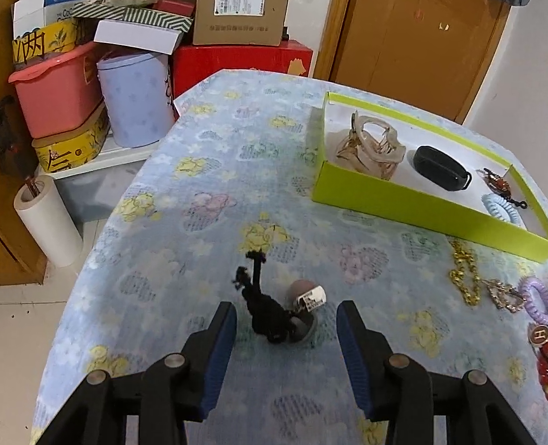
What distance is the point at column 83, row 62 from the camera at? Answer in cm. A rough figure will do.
46 centimetres.

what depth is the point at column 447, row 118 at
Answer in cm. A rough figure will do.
114 centimetres.

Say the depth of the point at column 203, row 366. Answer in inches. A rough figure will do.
Maybe 3 inches.

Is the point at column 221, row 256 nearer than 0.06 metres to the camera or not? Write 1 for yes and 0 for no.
0

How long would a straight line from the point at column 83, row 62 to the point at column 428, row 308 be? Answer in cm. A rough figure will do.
approx 78 centimetres

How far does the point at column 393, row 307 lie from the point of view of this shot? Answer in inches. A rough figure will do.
Depth: 6 inches.

